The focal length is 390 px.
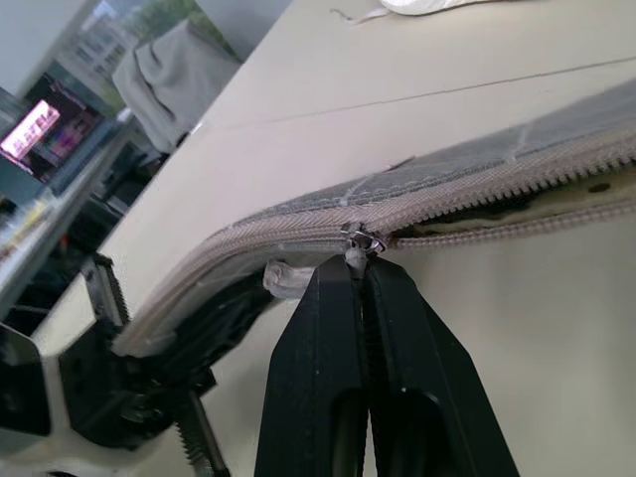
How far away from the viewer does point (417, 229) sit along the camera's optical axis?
0.292ft

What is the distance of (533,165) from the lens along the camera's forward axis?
7.1 cm

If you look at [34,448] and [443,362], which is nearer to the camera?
[443,362]

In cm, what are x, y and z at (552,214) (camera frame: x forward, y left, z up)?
(7.5, -4.6, 0.5)

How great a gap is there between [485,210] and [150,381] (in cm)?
14.8

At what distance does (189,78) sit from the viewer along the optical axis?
112.7 centimetres

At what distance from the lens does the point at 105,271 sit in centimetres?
18.8

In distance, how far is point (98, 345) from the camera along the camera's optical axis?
16.0 cm

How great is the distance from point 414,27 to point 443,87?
0.395 feet

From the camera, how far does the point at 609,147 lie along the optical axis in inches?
2.61

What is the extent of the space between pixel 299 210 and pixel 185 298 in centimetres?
5.7

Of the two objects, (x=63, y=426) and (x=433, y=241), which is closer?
(x=433, y=241)

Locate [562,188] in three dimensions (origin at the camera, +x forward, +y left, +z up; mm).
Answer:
(74, -47, 10)

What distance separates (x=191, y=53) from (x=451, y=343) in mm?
1225

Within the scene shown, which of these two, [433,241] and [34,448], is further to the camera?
[34,448]

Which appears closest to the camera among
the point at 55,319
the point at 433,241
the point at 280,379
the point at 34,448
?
the point at 280,379

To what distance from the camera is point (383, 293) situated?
74 mm

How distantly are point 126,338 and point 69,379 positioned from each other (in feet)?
0.118

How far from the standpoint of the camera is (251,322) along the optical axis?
15.4 centimetres

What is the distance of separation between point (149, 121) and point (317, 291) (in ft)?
4.127

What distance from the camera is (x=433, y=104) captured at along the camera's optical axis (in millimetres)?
283

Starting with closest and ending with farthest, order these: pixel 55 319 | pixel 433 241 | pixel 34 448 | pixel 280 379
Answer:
1. pixel 280 379
2. pixel 433 241
3. pixel 34 448
4. pixel 55 319

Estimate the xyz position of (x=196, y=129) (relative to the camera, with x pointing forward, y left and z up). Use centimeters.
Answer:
(63.7, 19.3, 17.8)
